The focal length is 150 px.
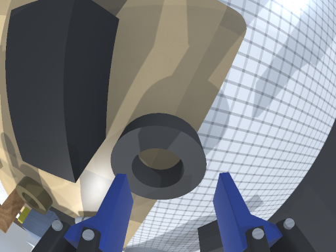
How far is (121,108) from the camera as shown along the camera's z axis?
0.093 meters

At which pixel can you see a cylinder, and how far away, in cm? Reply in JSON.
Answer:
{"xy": [18, 207], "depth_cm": 12.2}

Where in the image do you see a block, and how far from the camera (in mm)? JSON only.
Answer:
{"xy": [59, 82], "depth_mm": 41}

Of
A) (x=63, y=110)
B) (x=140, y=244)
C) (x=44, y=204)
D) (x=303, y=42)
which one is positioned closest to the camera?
(x=63, y=110)

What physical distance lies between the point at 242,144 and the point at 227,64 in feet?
0.192

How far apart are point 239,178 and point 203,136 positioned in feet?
0.191

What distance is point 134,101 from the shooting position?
91 mm

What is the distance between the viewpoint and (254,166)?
4.49 inches

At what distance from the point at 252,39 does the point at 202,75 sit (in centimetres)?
4.1

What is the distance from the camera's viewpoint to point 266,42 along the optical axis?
73mm

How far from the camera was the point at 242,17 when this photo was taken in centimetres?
6.7

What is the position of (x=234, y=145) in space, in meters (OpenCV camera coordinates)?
(0.049, 0.014, 0.105)

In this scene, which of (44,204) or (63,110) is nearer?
(63,110)

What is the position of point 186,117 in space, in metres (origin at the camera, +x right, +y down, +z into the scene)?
(0.012, -0.005, 0.095)

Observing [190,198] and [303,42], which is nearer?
[303,42]

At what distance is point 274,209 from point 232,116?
16.2 cm

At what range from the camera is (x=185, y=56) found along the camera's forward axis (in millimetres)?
80

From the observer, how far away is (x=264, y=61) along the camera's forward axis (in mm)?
79

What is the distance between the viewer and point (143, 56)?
80mm
